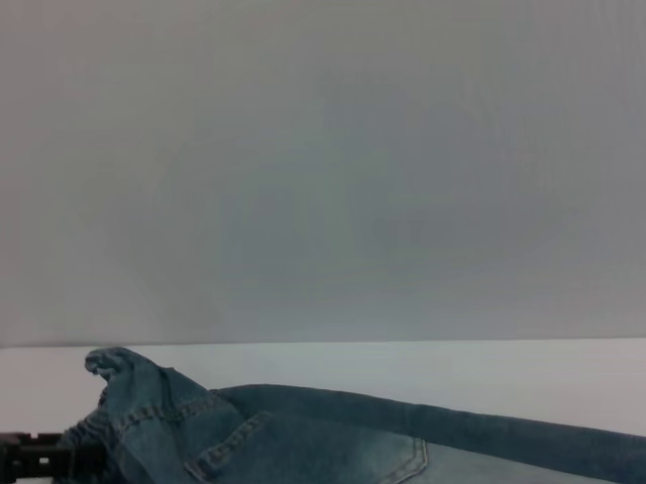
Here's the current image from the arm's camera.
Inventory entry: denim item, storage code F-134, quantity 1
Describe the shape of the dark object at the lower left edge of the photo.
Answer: Blocky, with a notched edge
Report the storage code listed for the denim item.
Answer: The storage code listed for the denim item is F-134.
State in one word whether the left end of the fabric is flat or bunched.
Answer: Bunched
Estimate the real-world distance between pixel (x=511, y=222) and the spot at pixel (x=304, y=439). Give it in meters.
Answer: around 0.191 metres
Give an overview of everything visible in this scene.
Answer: A piece of blue denim with visible stitching lies across the bottom of the view, bunched up at the left beside a dark object at the edge. Behind it is a white surface, and a plain grey wall or panel fills the upper part of the photo.
